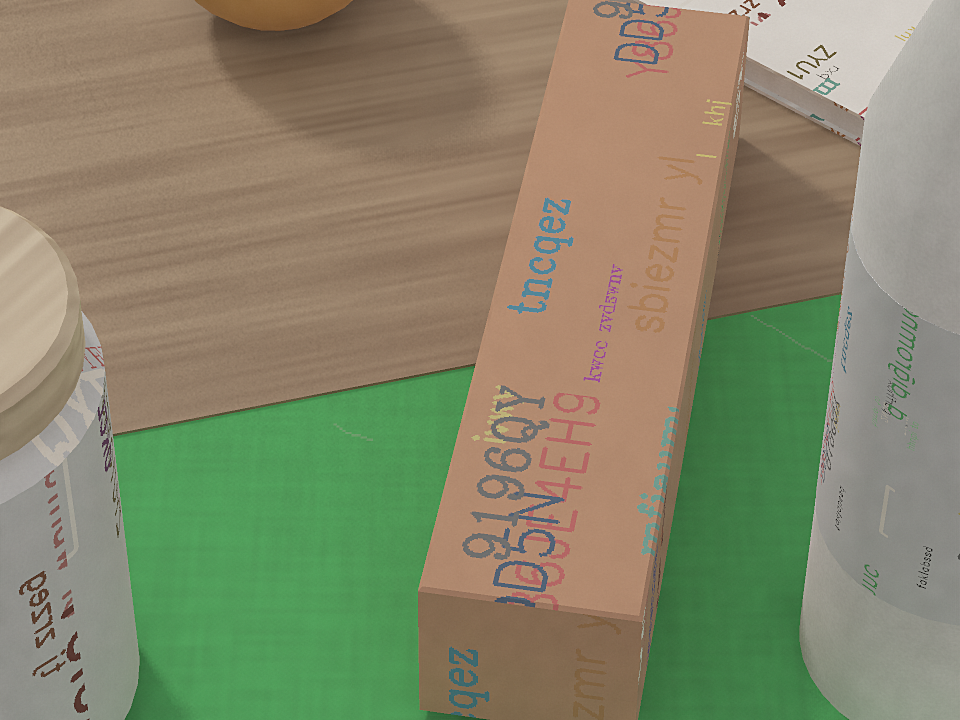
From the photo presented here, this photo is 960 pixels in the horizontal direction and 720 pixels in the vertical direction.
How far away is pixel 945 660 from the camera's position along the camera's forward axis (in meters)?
0.559

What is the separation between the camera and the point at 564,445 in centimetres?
58.6

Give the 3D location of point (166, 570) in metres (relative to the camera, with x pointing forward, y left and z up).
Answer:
(0.613, 0.068, -0.046)

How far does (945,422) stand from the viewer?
516mm

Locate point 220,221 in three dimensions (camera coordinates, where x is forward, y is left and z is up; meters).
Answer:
(0.694, 0.064, 0.034)

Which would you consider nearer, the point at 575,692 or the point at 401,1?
the point at 575,692

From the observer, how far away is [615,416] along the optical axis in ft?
1.944

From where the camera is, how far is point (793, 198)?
702 millimetres

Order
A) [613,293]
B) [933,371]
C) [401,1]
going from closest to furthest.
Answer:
[933,371]
[613,293]
[401,1]

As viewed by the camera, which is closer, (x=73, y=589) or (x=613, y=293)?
(x=73, y=589)

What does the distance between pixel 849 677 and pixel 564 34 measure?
18.8 cm

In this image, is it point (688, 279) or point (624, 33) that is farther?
point (624, 33)

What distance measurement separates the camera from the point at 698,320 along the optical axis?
0.626m

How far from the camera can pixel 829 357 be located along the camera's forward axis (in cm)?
66.2

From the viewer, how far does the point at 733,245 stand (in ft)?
2.261

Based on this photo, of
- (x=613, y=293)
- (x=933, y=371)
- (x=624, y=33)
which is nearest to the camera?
(x=933, y=371)

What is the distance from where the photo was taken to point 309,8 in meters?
0.727

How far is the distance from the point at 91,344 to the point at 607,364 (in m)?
0.123

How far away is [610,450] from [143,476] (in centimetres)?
11.3

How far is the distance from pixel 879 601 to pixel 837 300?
0.444ft

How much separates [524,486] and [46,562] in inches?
4.15

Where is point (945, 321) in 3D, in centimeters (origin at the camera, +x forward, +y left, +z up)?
(50.1, -8.2, 0.7)

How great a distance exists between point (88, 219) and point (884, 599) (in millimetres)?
238
